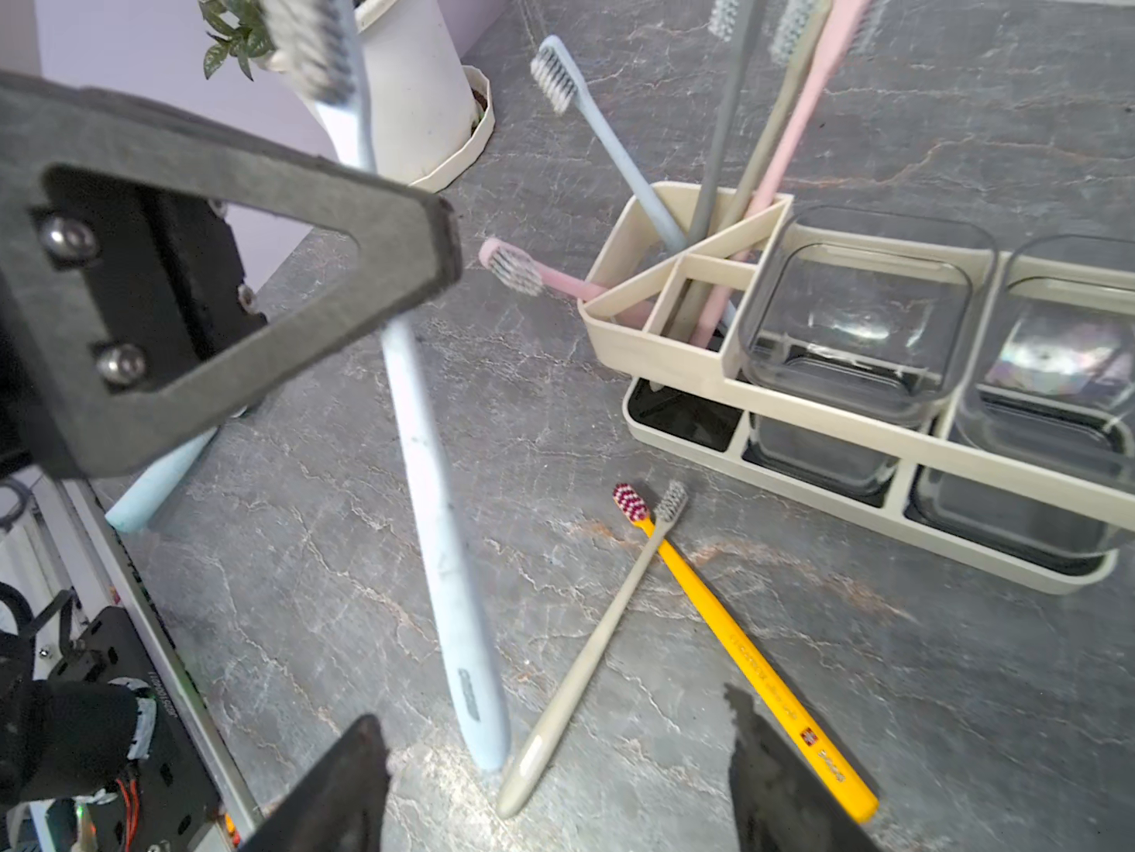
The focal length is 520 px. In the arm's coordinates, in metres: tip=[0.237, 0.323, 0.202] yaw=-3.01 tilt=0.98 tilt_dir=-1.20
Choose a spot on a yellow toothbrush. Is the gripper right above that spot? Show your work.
Yellow toothbrush: pixel (755, 670)
Going straight down, the gripper lands at: (683, 747)
Error right in the picture ≈ 0.037 m
Error up in the picture ≈ 0.031 m
Picture right, in the arm's axes = (cos(yaw), sin(yaw)) = (cos(-3.01), sin(-3.01)) = (-0.991, -0.131)
Picture up, in the arm's axes = (-sin(yaw), cos(yaw)) = (0.131, -0.991)
Move = error right · picture right + error up · picture up = 0.037 · (-0.991, -0.131) + 0.031 · (0.131, -0.991) = (-0.033, -0.036) m
New position = tip + move = (0.237, 0.323) + (-0.033, -0.036) = (0.204, 0.287) m
Distance to move = √((-0.033)² + (-0.036)²) = 0.049 m
Lined up (within 0.02 m)? 0.049 ≥ 0.02, so no
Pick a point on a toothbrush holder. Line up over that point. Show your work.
Toothbrush holder: pixel (844, 483)
Going straight down, the gripper lands at: (683, 747)
Error right in the picture ≈ 0.093 m
Error up in the picture ≈ 0.112 m
Picture right, in the arm's axes = (cos(yaw), sin(yaw)) = (cos(-3.01), sin(-3.01)) = (-0.991, -0.131)
Picture up, in the arm's axes = (-sin(yaw), cos(yaw)) = (0.131, -0.991)
Move = error right · picture right + error up · picture up = 0.093 · (-0.991, -0.131) + 0.112 · (0.131, -0.991) = (-0.077, -0.123) m
New position = tip + move = (0.237, 0.323) + (-0.077, -0.123) = (0.160, 0.200) m
Distance to move = √((-0.077)² + (-0.123)²) = 0.145 m
Already lined up (within 0.02 m)? 0.145 ≥ 0.02, so no
